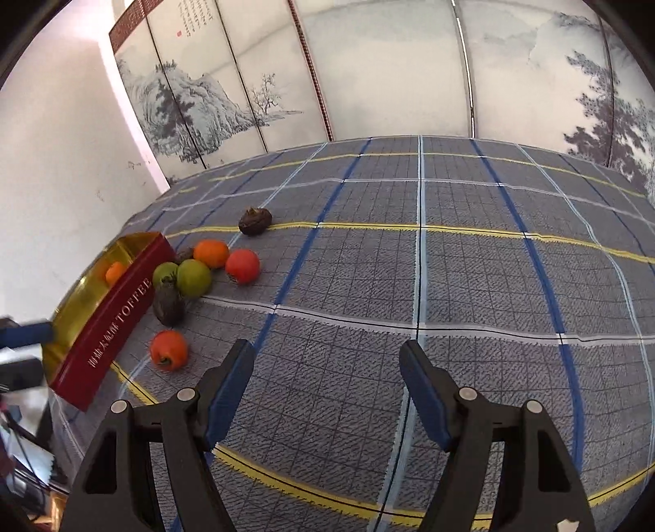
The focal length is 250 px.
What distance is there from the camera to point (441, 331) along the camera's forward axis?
143 mm

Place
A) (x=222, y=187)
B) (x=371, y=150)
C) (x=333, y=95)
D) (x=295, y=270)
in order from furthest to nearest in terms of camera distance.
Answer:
1. (x=333, y=95)
2. (x=222, y=187)
3. (x=371, y=150)
4. (x=295, y=270)

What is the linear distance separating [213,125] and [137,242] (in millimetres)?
1177

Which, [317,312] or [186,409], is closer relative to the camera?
[186,409]

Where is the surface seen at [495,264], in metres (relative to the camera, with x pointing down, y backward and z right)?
(-0.011, -0.166, 0.134)

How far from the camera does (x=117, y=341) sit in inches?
7.72

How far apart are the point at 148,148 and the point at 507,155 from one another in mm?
2041

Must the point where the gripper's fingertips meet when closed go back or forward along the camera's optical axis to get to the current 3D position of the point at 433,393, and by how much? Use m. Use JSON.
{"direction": "back", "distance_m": 0.057}

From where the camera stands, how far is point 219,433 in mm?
64

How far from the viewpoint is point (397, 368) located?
0.134m

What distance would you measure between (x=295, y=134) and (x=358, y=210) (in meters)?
0.866

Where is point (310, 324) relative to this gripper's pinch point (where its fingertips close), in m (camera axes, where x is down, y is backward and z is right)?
(-0.005, -0.042, -0.012)

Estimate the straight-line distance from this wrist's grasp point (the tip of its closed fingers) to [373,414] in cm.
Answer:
4.5

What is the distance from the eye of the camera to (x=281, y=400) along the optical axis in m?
0.136

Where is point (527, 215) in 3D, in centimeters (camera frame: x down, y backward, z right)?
(-6.6, -19.5, 21.2)

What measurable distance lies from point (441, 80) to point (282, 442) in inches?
34.66

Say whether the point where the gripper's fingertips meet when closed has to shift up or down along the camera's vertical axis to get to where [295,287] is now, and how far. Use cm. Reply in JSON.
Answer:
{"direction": "up", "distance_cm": 2.9}

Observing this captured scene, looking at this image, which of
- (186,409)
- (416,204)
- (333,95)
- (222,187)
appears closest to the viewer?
(186,409)

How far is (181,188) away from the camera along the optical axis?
0.595 metres

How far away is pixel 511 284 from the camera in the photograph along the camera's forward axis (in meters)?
0.150

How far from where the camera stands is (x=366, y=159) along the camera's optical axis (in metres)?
0.377

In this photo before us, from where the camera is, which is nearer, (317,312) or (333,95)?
(317,312)

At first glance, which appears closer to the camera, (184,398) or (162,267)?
(184,398)

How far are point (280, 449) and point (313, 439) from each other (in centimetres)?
2.0

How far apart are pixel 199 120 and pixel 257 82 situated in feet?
1.609

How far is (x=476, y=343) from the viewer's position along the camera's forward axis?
0.129m

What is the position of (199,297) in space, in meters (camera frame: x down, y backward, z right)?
(0.019, -0.223, -0.122)
